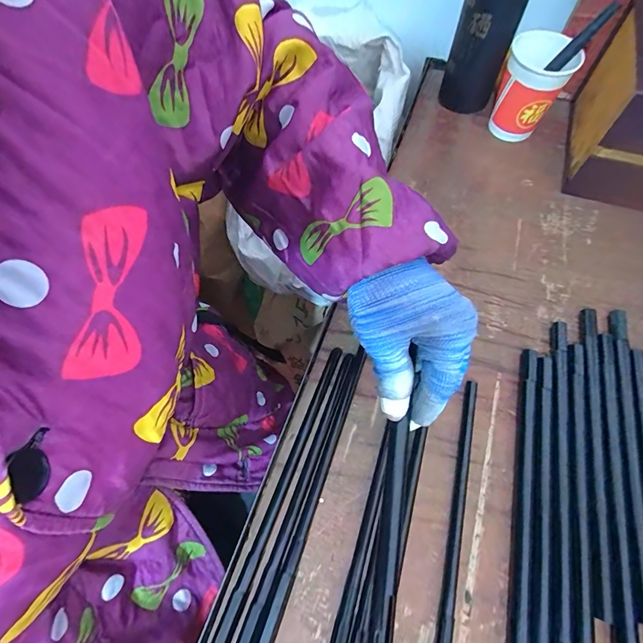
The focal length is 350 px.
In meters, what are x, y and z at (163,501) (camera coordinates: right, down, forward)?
(-0.136, 0.154, 0.301)

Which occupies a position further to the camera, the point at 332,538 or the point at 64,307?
the point at 332,538

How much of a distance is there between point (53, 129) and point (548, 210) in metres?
0.432

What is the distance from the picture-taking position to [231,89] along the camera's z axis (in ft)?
0.716

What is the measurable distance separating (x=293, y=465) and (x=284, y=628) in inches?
3.89

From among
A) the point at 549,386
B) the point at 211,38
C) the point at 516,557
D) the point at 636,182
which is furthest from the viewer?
the point at 636,182

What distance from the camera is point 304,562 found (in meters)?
0.244

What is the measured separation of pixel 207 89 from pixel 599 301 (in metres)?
0.371

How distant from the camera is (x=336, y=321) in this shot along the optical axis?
0.326m

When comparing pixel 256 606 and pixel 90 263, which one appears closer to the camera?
pixel 90 263

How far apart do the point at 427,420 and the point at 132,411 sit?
16.3 centimetres

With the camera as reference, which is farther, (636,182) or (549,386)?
(636,182)

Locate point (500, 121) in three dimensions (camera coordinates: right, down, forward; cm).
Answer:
(21.3, -23.8, 42.0)

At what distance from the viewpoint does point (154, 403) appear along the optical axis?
0.597ft

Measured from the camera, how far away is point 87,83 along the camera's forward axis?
0.131 metres

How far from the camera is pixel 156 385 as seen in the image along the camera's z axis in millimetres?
181

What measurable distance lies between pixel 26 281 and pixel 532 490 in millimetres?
327

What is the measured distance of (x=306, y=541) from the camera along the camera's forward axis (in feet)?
0.818

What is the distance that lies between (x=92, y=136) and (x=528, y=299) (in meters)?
0.352

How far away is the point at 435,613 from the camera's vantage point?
23.1 cm

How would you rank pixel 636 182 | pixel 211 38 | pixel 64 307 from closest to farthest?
pixel 64 307 → pixel 211 38 → pixel 636 182

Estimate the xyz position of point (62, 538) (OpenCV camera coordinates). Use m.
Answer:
(-0.111, 0.093, 0.151)

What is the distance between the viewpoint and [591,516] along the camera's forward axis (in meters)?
0.250
